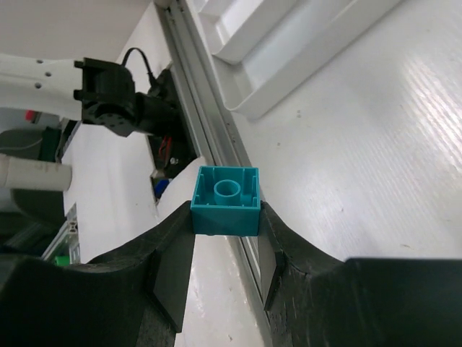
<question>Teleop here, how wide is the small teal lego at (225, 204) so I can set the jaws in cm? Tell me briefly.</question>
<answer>Looks like 3.2 cm.</answer>
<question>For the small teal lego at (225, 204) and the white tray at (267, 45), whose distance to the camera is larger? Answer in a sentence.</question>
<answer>It's the white tray.</answer>
